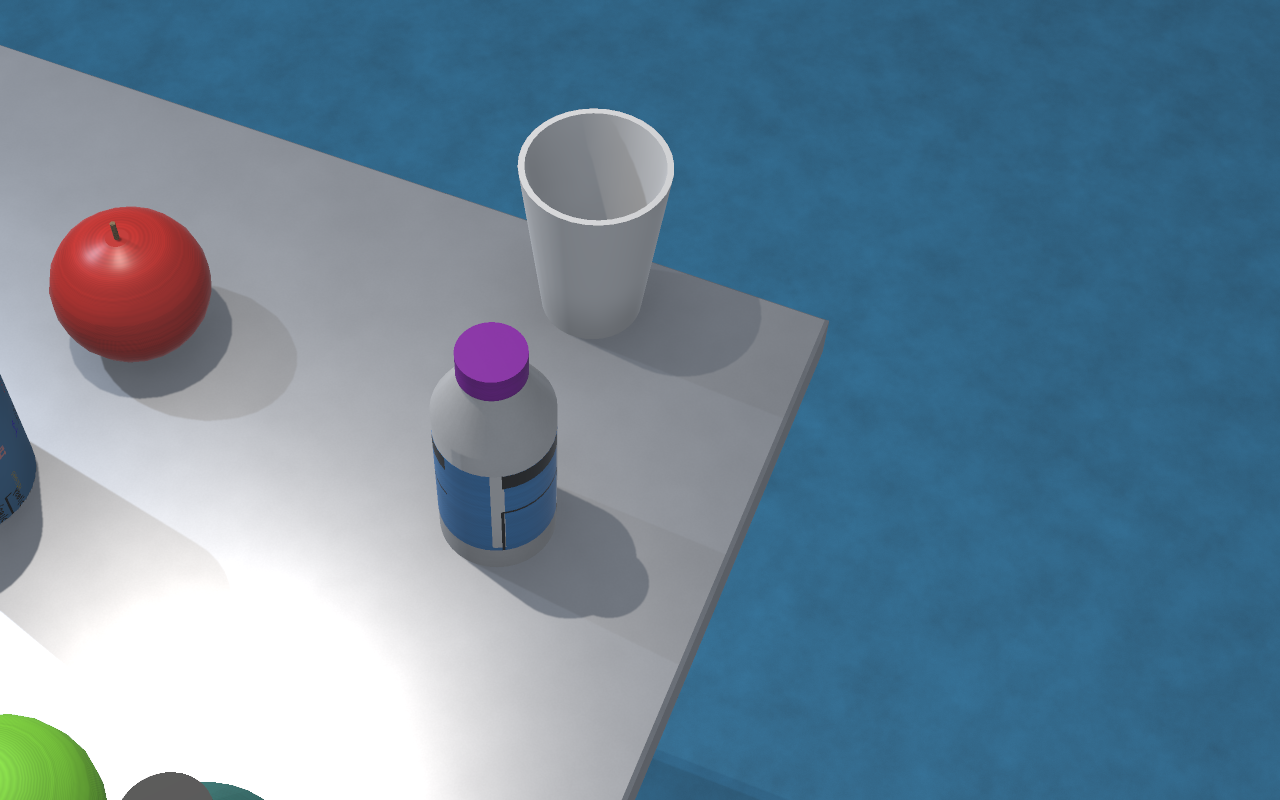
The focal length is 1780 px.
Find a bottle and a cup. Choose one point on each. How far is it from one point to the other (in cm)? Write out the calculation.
Bottle: at (495, 449), depth ≈ 72.6 cm
Cup: at (594, 185), depth ≈ 86.1 cm
Difference in the image plane ≈ 12.9 cm
Depth difference = 86.1 - 72.6 = 13.5 cm
Total distance = sqrt(difference in the image plane^2 + depth difference^2) = sqrt(12.9^2 + 13.5^2) = 18.7 cm
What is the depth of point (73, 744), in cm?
68.7
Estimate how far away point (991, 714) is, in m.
1.73
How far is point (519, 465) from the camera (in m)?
0.74
